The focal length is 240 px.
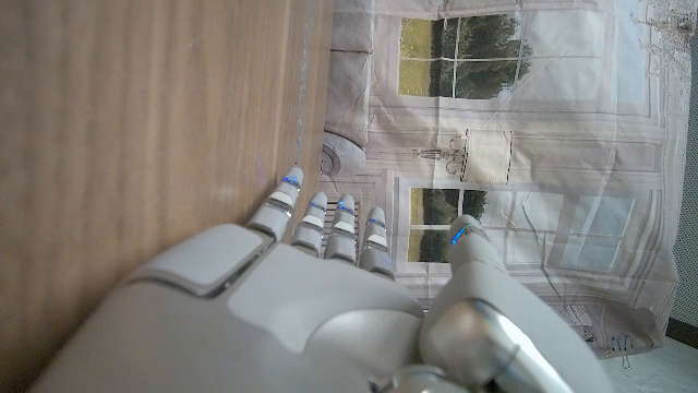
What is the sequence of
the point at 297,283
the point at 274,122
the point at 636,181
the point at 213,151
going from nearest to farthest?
1. the point at 297,283
2. the point at 213,151
3. the point at 274,122
4. the point at 636,181

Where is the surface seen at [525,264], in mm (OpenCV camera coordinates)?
(439, 141, 620)

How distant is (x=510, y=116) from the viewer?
1.813 ft

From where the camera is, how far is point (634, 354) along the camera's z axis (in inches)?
25.12

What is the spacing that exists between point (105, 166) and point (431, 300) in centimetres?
62.7

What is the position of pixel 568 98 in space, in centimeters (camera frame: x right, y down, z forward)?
(46.3, -21.1, 52.1)

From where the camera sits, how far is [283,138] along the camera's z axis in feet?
0.700

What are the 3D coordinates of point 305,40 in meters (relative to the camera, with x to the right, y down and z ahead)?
(-0.053, -0.169, 0.271)

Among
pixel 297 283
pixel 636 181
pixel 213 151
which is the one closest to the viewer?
pixel 297 283

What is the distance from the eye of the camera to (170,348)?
4.7cm

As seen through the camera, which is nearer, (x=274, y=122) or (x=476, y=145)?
(x=274, y=122)

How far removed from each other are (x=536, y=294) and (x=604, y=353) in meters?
0.245

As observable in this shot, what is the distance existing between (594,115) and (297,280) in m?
0.730

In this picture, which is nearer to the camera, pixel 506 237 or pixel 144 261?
pixel 144 261

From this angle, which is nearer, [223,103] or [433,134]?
[223,103]

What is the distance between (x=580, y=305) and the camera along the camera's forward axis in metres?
0.634

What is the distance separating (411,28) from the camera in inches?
21.35

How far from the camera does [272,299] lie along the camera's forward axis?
0.060 meters

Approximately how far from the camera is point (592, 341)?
631 millimetres

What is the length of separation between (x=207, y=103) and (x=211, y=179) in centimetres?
3.0

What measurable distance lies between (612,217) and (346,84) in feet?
2.225

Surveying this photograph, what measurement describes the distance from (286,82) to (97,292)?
18.9cm

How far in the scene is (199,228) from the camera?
4.00 inches
